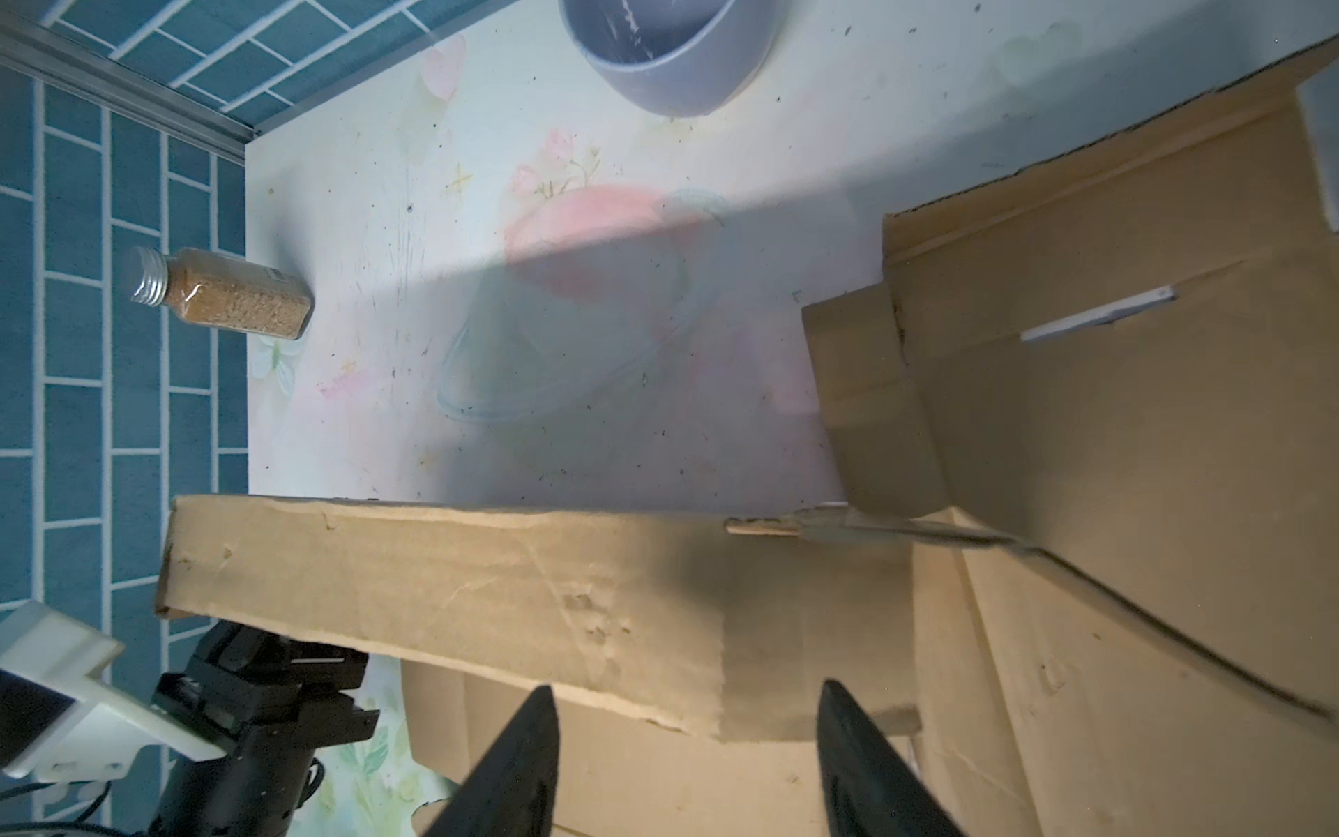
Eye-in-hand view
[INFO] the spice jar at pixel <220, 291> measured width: 0.060 m
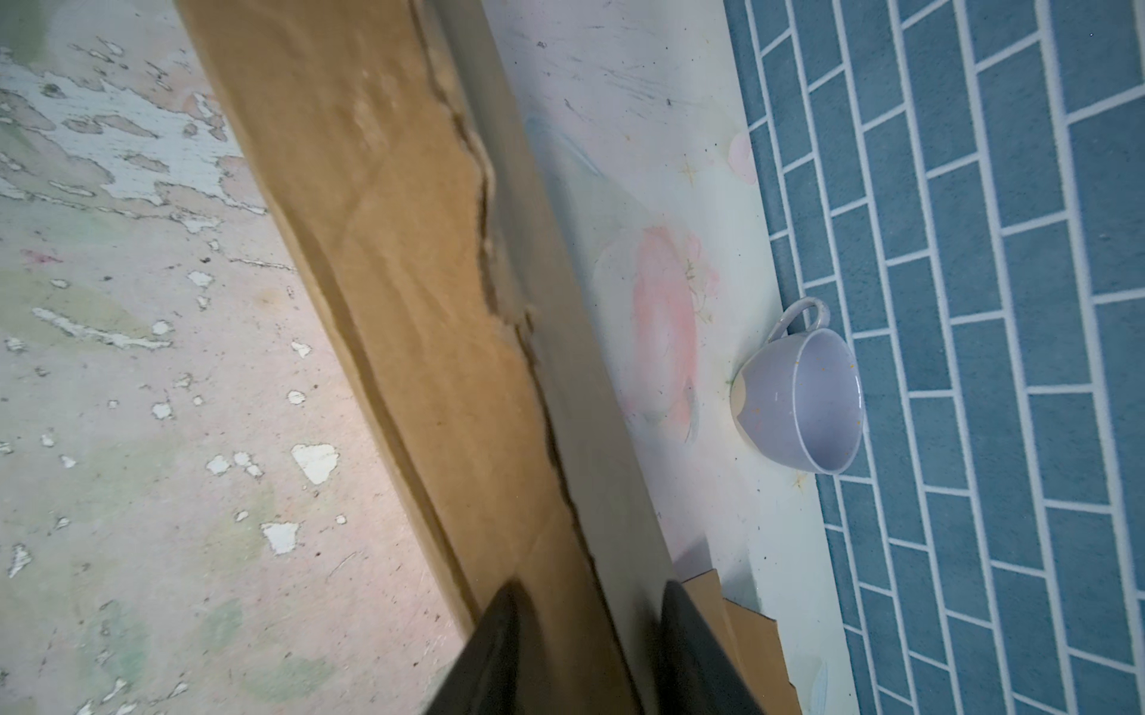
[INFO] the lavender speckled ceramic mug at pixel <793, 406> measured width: 0.125 m
